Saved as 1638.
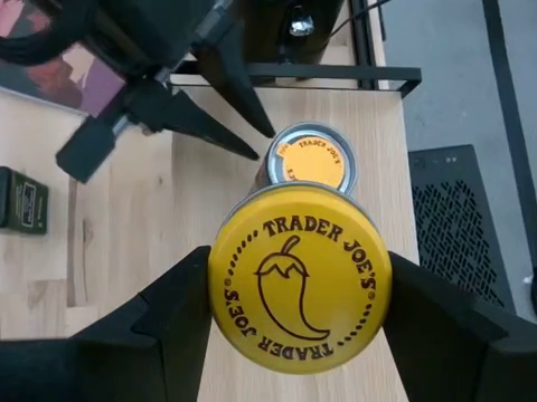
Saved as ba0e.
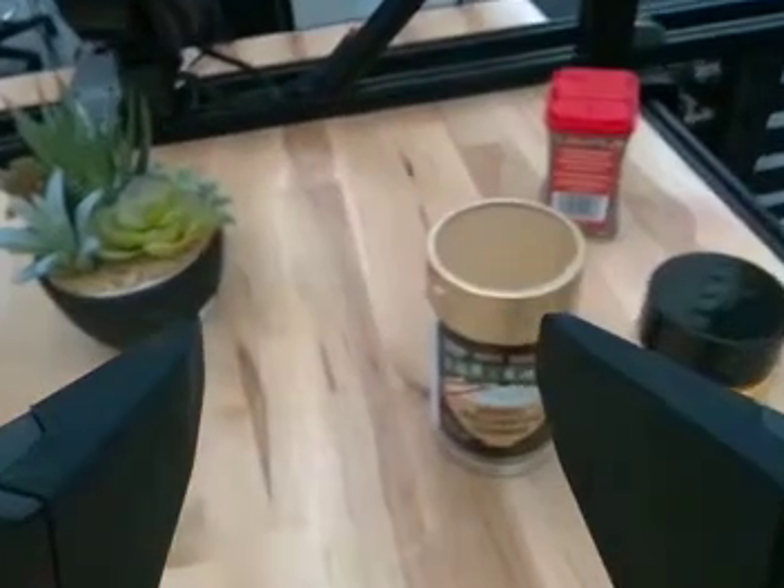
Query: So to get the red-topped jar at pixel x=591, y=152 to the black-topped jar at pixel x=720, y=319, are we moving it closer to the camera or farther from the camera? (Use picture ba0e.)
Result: Closer
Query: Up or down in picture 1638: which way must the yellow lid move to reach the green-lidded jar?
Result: Up
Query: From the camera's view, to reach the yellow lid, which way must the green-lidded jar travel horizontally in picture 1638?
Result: Right
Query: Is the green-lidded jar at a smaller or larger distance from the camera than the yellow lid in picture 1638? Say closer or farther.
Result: Farther
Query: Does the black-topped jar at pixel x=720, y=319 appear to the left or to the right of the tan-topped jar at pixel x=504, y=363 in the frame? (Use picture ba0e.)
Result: Right
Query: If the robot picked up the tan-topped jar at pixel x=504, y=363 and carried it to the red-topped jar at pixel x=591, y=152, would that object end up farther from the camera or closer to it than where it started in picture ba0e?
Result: Farther
